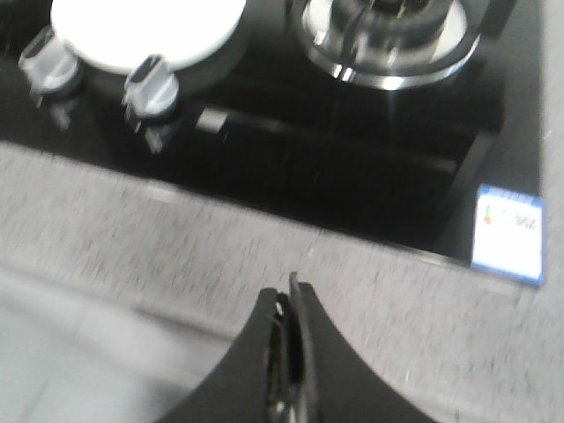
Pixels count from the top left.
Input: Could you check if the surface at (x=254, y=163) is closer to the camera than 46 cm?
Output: Yes
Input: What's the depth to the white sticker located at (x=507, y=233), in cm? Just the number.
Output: 30.5
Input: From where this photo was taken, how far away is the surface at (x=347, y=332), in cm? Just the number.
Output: 27.5
